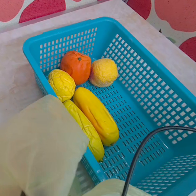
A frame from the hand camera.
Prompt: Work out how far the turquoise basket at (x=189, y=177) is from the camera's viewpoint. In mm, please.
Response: 379

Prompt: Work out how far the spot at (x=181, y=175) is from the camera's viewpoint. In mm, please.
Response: 399

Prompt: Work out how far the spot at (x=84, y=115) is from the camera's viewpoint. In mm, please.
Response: 448

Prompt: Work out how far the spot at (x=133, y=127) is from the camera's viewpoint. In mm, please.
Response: 521

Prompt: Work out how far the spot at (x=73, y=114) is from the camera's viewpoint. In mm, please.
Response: 423

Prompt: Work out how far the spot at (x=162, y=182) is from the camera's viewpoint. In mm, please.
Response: 399

